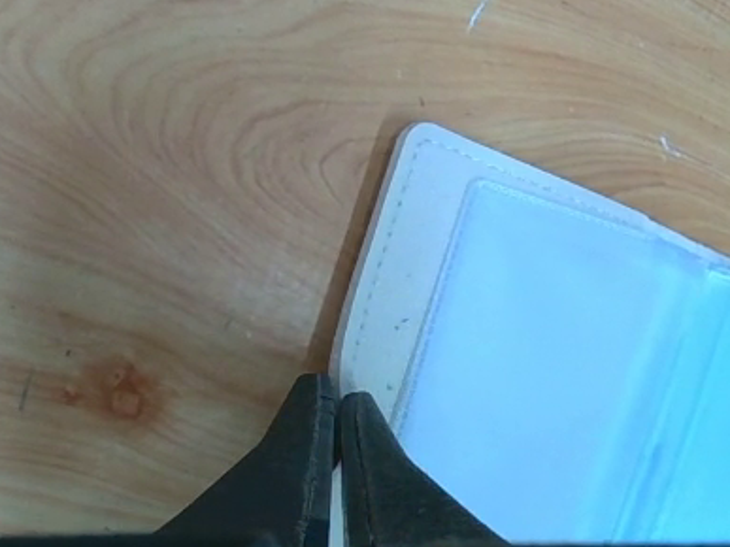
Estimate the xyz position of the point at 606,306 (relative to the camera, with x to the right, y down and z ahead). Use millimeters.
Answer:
(52, 7, 176)

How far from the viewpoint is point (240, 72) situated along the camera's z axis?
14.2cm

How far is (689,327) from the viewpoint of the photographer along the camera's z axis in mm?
186

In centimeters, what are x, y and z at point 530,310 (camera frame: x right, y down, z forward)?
(3.4, 0.8, 16.8)

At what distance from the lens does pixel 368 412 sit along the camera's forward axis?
130 millimetres

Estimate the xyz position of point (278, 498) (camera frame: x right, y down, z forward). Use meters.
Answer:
(-0.010, 0.026, 0.091)

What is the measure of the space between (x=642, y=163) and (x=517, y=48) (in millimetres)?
40

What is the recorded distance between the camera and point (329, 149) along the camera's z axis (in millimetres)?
150

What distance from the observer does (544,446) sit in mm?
173

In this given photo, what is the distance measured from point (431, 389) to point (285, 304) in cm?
3.4

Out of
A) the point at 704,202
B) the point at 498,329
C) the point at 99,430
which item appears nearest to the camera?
the point at 99,430

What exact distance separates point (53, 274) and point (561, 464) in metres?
0.111

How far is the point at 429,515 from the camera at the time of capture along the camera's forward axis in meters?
0.087

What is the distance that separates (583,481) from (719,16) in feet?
0.352

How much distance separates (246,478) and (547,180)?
3.84 inches

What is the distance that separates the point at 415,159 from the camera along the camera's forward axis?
15.5 centimetres

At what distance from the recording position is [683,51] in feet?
0.590

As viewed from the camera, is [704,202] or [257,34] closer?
[257,34]

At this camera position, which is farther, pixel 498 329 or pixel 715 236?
pixel 715 236

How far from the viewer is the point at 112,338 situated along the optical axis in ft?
0.453

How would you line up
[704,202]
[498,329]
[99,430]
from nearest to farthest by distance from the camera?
[99,430] → [498,329] → [704,202]

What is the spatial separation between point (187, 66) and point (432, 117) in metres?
0.047

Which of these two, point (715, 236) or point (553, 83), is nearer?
point (553, 83)
